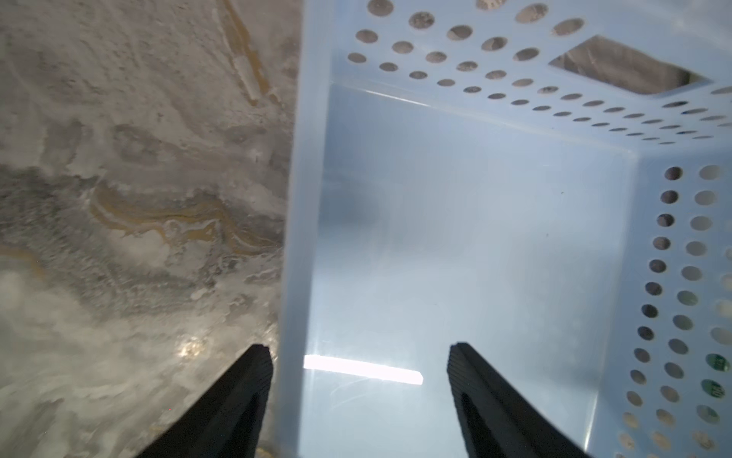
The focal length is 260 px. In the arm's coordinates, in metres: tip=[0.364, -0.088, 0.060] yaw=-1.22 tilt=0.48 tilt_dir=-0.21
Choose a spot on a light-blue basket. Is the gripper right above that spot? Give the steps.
Light-blue basket: pixel (489, 221)
Going straight down, the gripper lands at: (338, 308)
Gap right in the image: about 0.093 m
Gap up in the image: about 0.042 m
Image right, in the arm's axes = (cos(yaw), sin(yaw)) = (cos(-1.22), sin(-1.22)) = (0.344, -0.939)
Image up, in the arm's axes = (-sin(yaw), cos(yaw)) = (0.939, 0.344)
Move = gap right * image right + gap up * image up = 0.093 * (0.344, -0.939) + 0.042 * (0.939, 0.344) = (0.071, -0.073) m
Target = tip + move = (0.364, -0.088) + (0.071, -0.073) = (0.435, -0.161) m
Length of the move = sqrt(0.071^2 + (-0.073)^2) = 0.102 m
Lined up (within 0.02 m)? 0.102 >= 0.02, so no
